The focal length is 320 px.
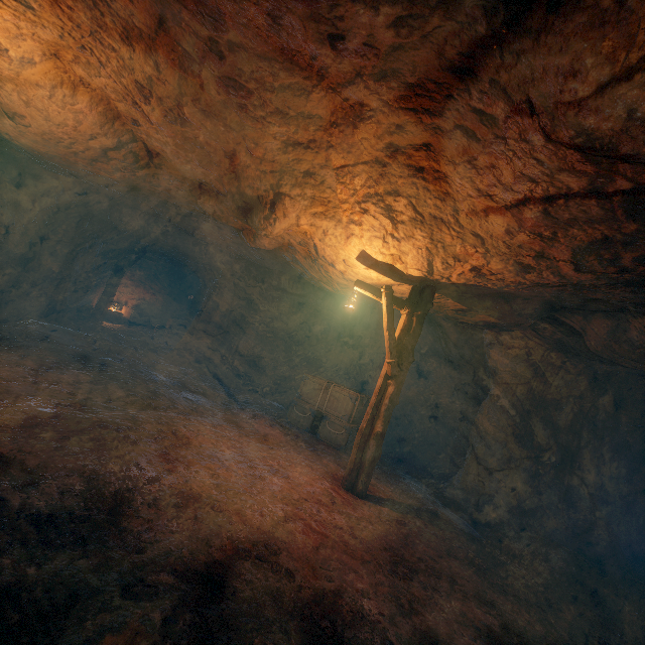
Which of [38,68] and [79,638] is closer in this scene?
[79,638]

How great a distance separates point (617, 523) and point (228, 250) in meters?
16.2

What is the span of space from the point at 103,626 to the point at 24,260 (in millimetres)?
14219

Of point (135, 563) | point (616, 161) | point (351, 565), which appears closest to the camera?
point (616, 161)

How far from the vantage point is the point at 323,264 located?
28.1 feet

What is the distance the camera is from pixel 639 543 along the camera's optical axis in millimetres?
10305

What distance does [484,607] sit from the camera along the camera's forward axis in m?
4.31

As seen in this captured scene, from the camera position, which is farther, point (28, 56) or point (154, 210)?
point (154, 210)

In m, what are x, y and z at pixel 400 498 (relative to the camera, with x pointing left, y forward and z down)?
(-1.79, 7.40, 4.04)

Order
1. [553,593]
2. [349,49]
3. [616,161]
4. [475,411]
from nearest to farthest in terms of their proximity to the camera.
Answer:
1. [616,161]
2. [349,49]
3. [553,593]
4. [475,411]

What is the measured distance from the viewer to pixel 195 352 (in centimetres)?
1359

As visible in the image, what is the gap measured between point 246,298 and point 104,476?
11326 mm

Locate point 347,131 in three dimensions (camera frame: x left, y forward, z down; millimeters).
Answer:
(-347, 4527, -2681)

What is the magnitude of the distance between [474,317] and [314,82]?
6741 mm

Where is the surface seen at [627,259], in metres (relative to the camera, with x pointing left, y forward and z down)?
(-3.54, 3.74, -0.73)

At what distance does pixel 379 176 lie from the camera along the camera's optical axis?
500cm

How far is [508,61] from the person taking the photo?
2.54 m

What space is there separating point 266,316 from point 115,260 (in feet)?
28.1

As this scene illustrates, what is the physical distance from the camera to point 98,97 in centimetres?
587

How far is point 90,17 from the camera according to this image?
4031 millimetres

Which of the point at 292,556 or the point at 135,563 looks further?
the point at 292,556

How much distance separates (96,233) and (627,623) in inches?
730

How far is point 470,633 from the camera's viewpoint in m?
3.67
